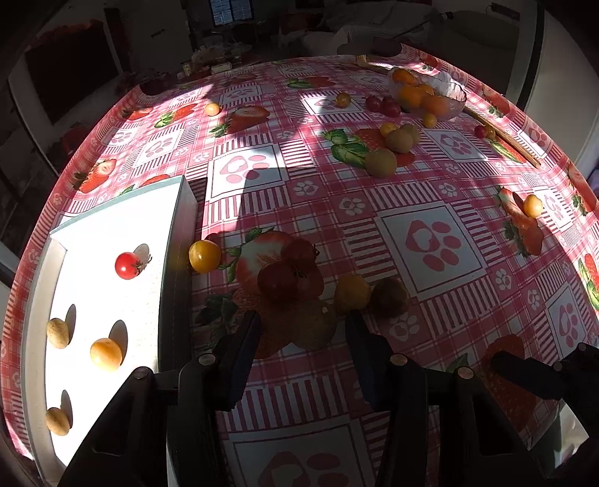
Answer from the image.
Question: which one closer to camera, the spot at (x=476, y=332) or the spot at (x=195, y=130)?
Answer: The spot at (x=476, y=332), by the look of it.

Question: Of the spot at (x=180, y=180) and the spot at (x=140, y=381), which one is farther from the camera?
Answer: The spot at (x=180, y=180) is more distant.

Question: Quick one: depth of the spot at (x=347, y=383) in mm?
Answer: Roughly 107 millimeters.

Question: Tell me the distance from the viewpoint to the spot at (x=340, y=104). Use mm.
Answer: About 253 millimeters.

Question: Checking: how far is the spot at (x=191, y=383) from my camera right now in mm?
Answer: The depth is 61 millimeters.

